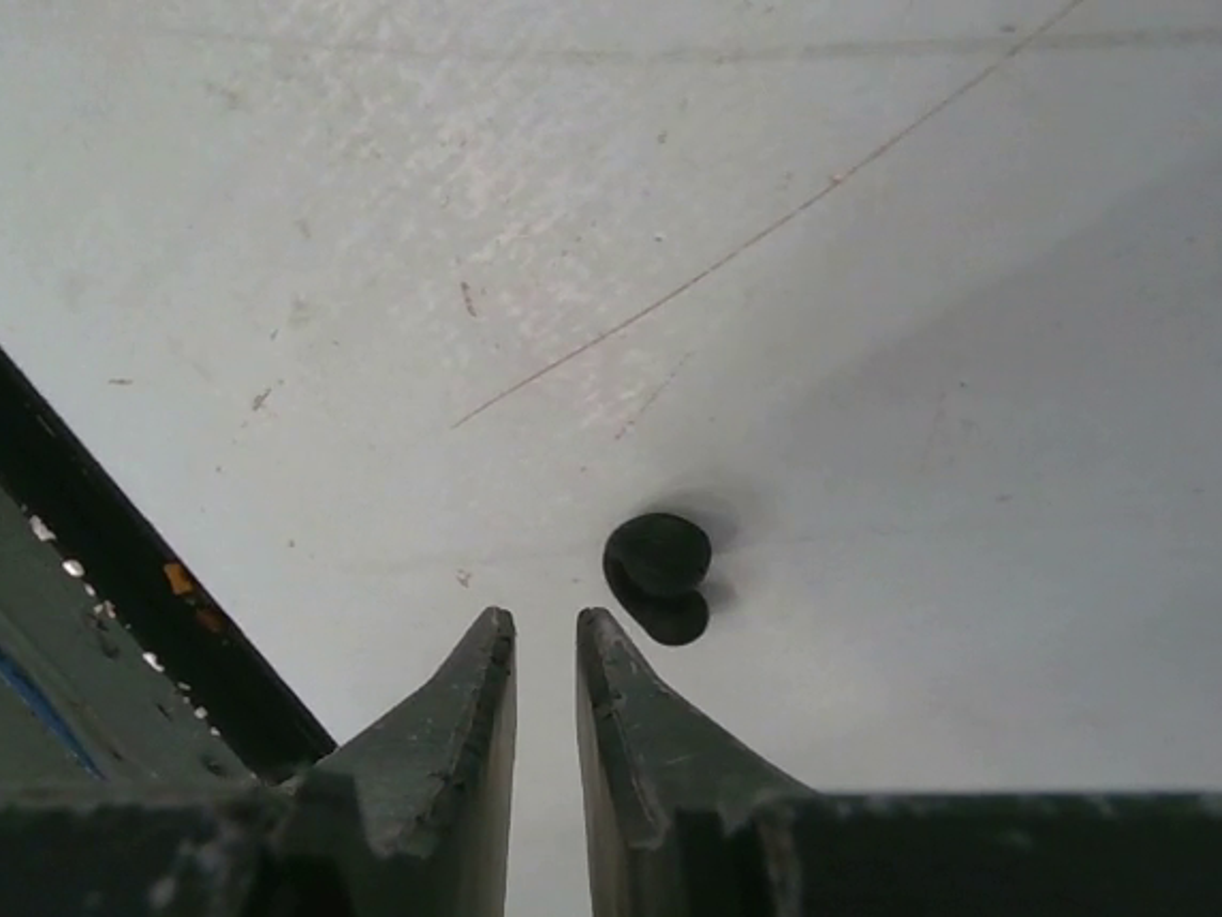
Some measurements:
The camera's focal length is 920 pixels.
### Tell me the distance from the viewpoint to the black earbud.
About 0.175 m.

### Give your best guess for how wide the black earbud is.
It measures about 0.019 m.

